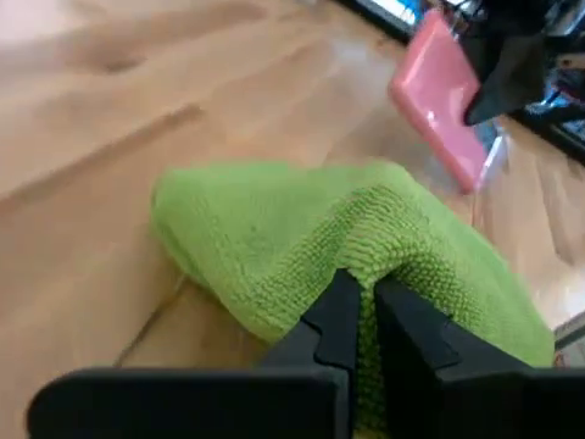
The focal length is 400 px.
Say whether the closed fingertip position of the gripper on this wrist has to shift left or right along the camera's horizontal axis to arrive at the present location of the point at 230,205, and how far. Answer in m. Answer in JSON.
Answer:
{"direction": "left", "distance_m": 0.044}

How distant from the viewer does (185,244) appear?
0.158 m

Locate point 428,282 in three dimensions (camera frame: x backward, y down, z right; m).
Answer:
(-0.101, 0.017, 0.036)

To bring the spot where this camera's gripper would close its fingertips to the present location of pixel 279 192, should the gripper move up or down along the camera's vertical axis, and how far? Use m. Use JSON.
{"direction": "up", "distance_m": 0.031}

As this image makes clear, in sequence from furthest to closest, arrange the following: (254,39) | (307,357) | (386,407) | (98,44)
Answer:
(254,39), (98,44), (386,407), (307,357)

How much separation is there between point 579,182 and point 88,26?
574 millimetres

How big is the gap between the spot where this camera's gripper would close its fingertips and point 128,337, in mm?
97

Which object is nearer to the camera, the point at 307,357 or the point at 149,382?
the point at 149,382

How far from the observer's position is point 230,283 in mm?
129

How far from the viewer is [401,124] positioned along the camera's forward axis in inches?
14.95

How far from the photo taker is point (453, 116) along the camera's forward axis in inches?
11.76

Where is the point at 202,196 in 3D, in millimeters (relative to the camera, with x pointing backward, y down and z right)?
(-162, -9, -35)

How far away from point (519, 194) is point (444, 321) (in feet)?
1.244

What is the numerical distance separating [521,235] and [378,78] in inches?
9.04

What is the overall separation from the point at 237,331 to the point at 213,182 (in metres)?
0.064

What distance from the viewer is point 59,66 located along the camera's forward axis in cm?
24.3

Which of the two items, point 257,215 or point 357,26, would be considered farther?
point 357,26

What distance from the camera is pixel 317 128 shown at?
0.310 m

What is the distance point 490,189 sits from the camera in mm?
365

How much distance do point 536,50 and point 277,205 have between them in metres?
0.273

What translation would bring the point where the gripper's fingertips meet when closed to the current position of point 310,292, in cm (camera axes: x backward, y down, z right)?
(-0.3, 0.0, -1.5)

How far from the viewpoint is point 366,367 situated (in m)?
0.086

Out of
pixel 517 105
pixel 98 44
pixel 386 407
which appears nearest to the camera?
pixel 386 407

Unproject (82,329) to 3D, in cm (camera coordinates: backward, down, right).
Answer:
(-15.1, 4.0, -7.6)

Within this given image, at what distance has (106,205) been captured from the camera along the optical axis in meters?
0.190

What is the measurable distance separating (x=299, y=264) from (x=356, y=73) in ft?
1.158

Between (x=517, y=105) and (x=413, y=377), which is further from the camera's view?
(x=517, y=105)
